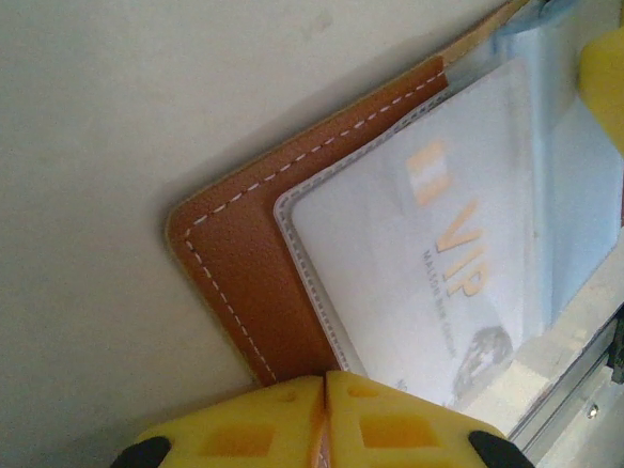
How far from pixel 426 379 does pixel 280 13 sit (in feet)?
0.316

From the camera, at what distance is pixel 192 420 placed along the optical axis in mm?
68

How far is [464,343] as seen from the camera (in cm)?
12.1

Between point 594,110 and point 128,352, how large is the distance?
0.117 meters

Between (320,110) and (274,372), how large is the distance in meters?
0.050

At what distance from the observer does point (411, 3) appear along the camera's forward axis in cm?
7.6

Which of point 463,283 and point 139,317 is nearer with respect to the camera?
point 139,317

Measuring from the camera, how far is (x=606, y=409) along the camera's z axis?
0.317 metres

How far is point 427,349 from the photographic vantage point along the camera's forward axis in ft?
0.360

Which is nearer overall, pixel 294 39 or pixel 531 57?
pixel 294 39

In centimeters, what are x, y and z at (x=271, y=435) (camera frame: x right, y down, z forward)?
(-0.7, 3.3, 6.8)

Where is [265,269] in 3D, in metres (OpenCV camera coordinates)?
(-0.008, 0.006, 0.073)

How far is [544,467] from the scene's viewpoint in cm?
25.4

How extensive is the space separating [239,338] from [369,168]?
0.039 m

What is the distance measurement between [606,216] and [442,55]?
11.5cm

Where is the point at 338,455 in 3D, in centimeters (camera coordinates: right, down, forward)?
(0.4, 3.1, 5.8)

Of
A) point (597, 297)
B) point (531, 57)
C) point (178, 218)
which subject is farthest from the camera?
point (597, 297)

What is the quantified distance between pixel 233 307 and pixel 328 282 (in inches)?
0.76

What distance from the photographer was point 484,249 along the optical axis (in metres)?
0.111

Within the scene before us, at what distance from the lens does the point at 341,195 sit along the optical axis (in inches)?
3.00

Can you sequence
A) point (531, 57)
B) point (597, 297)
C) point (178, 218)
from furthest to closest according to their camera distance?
point (597, 297)
point (531, 57)
point (178, 218)

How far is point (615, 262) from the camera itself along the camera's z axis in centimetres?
21.0
